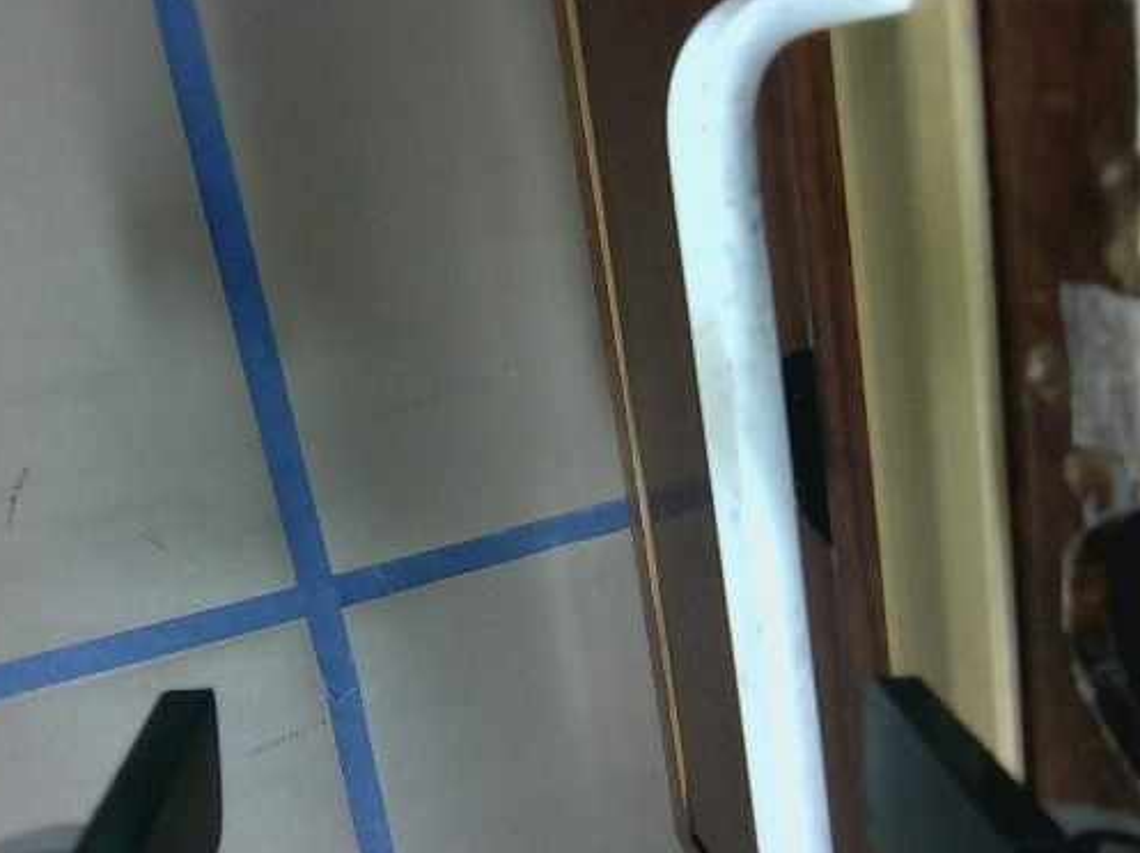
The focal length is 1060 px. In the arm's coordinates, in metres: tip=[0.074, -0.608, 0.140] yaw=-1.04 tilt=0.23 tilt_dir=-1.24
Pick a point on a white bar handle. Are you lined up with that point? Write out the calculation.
White bar handle: pixel (737, 462)
Where the gripper would land: (385, 452)
Error right in the image: about 0.026 m
Error up in the image: about 0.040 m
Image right, in the arm's axes = (cos(yaw), sin(yaw)) = (cos(-1.04), sin(-1.04)) = (0.506, -0.862)
Image up, in the arm's axes = (-sin(yaw), cos(yaw)) = (0.862, 0.506)
Move = error right * image right + error up * image up = 0.026 * (0.506, -0.862) + 0.040 * (0.862, 0.506) = (0.048, -0.002) m
Target = tip + move = (0.074, -0.608) + (0.048, -0.002) = (0.122, -0.610) m
Distance to move = sqrt(0.048^2 + (-0.002)^2) = 0.048 m
Lined up (within 0.02 m)? 0.048 >= 0.02, so no
